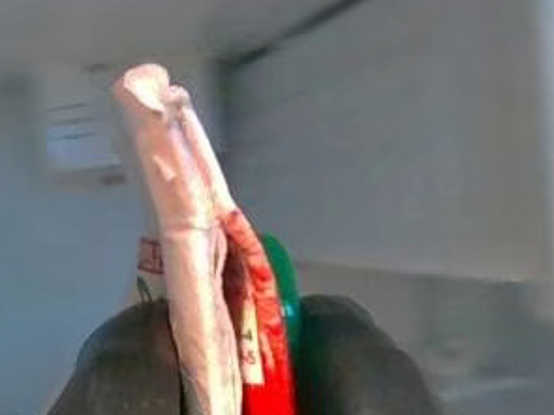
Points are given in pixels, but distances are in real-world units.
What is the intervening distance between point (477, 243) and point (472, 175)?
1.7 cm

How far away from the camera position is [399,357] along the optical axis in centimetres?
7.3

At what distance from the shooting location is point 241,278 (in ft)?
0.246

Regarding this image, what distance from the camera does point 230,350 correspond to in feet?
0.239

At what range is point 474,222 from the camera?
0.197 meters

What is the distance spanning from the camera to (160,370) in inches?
2.70

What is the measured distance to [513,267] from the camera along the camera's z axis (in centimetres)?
18.3

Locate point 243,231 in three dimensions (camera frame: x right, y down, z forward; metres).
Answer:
(-0.004, 0.003, 0.075)

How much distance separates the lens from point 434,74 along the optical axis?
8.17 inches

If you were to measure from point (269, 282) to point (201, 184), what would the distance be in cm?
1.2

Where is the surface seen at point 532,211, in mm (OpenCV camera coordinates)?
(55, 1, 177)

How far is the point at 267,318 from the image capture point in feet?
0.243

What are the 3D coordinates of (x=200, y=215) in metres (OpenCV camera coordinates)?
(-0.007, 0.001, 0.072)

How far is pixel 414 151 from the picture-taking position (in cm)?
22.2

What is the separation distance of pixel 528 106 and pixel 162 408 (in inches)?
5.24
